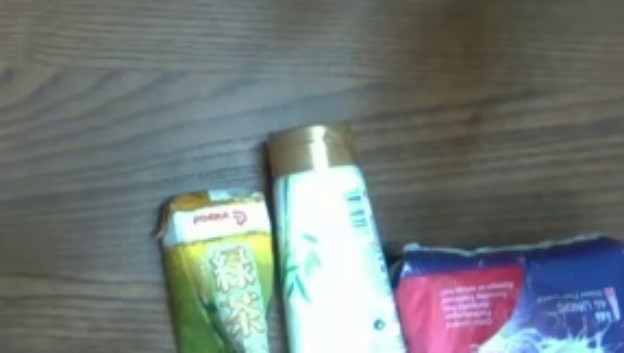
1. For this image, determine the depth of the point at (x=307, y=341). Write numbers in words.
Three hundred eighty-eight millimetres.
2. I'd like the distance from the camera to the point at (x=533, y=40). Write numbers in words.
Four hundred seventy-seven millimetres.
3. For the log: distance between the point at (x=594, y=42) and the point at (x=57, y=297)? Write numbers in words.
Three hundred seventy-three millimetres.
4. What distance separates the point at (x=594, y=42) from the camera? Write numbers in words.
Four hundred eighty-seven millimetres.
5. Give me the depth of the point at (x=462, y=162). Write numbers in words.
Four hundred fifty-six millimetres.
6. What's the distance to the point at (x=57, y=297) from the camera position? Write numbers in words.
Three hundred eighty-eight millimetres.
